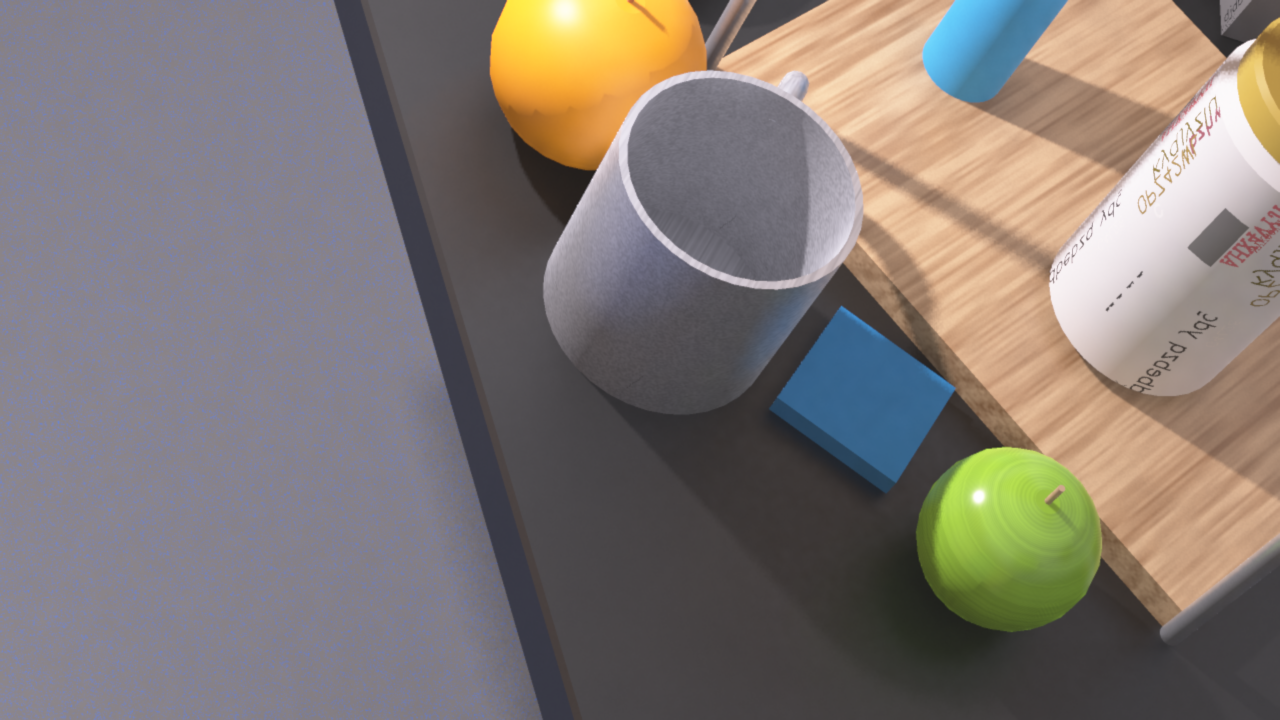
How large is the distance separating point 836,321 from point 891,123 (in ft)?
0.322

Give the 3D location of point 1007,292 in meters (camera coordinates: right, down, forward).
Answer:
(0.141, -0.026, 0.892)

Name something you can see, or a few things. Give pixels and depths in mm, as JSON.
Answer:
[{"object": "mug", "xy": [723, 209], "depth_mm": 861}]

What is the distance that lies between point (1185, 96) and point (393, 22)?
339 mm

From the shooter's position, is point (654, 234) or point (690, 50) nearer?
point (654, 234)

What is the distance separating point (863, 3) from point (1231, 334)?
209mm

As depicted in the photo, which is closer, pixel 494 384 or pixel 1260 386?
pixel 494 384

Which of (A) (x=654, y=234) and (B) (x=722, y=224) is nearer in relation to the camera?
(A) (x=654, y=234)

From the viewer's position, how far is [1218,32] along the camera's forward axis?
102.8cm

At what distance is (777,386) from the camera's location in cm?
85.2

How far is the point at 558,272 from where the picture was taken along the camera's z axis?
32.39 inches

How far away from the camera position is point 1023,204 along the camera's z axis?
0.918m

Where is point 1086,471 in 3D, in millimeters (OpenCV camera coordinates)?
(165, 41, 861)

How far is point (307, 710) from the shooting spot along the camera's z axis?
1581 millimetres

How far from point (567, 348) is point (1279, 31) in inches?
10.56

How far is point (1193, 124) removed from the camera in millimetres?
806

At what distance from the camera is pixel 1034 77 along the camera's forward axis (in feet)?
3.136

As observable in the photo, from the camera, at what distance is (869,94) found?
92.1 cm
